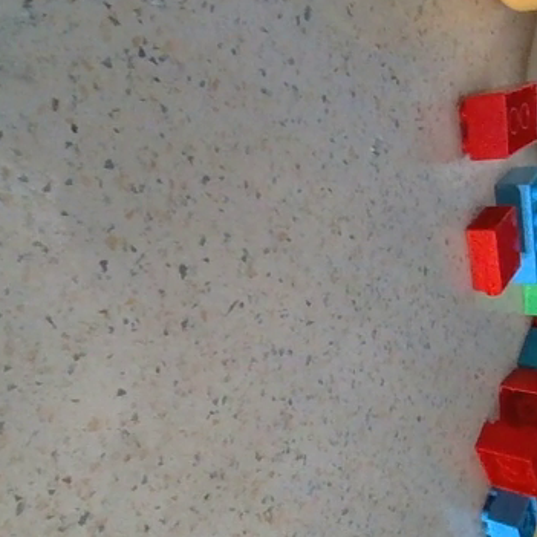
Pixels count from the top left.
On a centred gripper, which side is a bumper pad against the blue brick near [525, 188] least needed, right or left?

Left

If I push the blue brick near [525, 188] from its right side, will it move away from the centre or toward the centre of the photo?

Toward the centre

